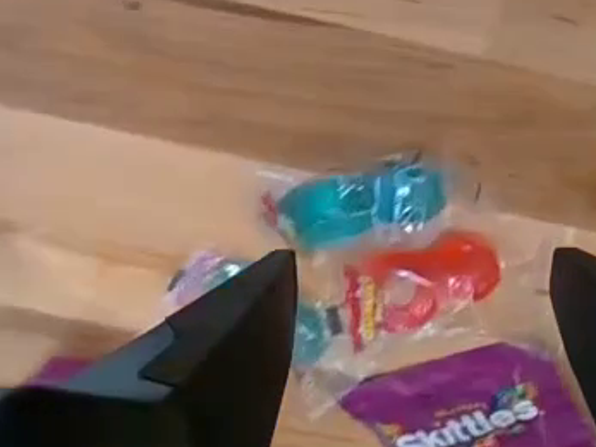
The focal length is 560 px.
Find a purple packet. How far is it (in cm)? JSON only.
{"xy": [456, 415], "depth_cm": 20.8}
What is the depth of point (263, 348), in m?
0.08
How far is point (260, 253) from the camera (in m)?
0.17
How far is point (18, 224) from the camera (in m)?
0.17
